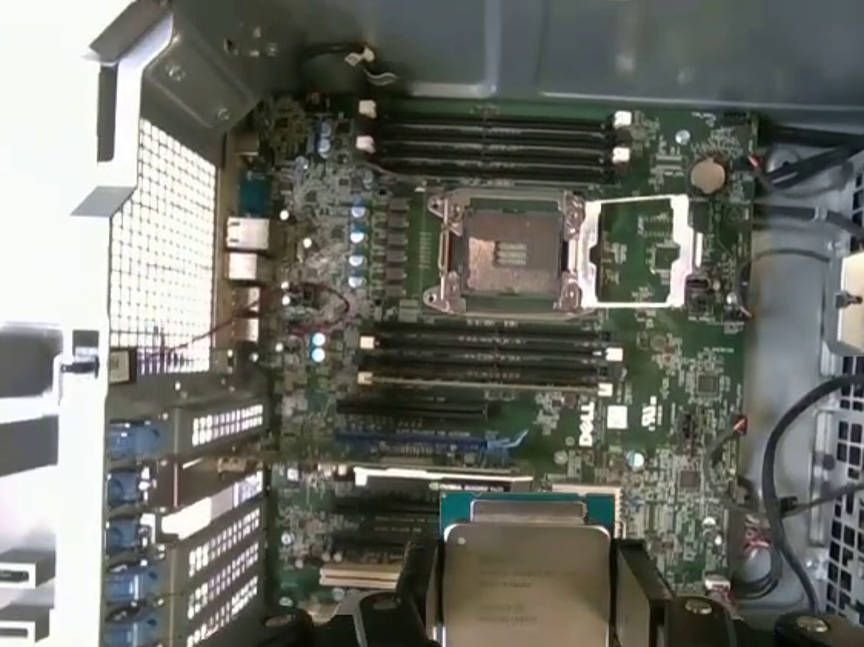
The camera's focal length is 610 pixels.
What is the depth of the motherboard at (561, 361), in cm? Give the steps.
Physical size ≈ 28.8 cm
Endpoints: (267, 356), (741, 365)
Apparent size = √((741 − 267)² + (365 − 356)²) = 474 px
Distance from the camera = focal length × physical size / apparent size = 610 × 28.8 / 474 = 37.1 cm
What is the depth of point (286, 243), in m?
0.365
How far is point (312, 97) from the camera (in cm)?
35.5
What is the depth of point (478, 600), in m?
0.157
